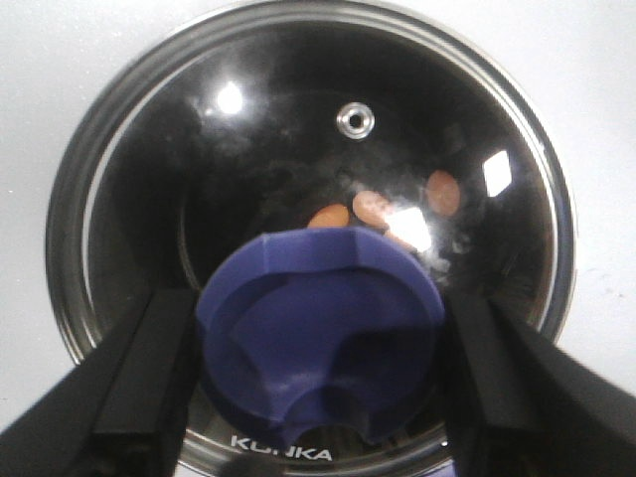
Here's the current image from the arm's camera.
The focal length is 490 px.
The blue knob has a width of 0.05 m.
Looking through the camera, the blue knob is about 0.10 m away.
